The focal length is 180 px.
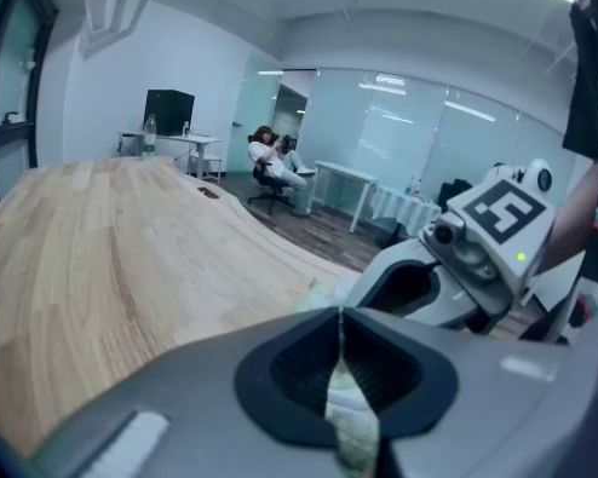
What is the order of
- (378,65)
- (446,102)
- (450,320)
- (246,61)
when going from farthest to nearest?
(246,61), (378,65), (446,102), (450,320)

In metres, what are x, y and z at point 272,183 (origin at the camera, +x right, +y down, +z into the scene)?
(-0.352, -0.718, 2.327)

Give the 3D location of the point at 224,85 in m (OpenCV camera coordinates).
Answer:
(-1.380, -2.506, 2.434)

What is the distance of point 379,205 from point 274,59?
11.899 feet

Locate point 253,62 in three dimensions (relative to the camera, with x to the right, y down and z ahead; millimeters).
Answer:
(-1008, -3174, 2499)

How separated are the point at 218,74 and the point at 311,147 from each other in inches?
80.80

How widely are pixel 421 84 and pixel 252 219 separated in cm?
314.3

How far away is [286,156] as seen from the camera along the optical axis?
2460 millimetres

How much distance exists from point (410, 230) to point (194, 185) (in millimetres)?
2018

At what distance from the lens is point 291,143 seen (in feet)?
11.23

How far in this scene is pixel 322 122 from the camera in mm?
2825

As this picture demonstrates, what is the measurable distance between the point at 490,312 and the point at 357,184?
9.780 ft

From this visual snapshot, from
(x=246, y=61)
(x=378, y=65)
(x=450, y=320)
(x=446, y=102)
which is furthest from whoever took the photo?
(x=246, y=61)

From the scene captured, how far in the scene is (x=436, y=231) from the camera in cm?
12.8

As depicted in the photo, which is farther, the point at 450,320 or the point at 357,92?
the point at 357,92

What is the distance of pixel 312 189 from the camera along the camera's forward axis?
2488 mm

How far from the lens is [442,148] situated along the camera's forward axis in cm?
187.2

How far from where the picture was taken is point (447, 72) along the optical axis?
1.41 metres

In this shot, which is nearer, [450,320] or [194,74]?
[450,320]

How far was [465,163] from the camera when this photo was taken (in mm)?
1742

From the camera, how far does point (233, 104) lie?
275.1 cm

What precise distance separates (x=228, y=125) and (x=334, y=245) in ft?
9.29
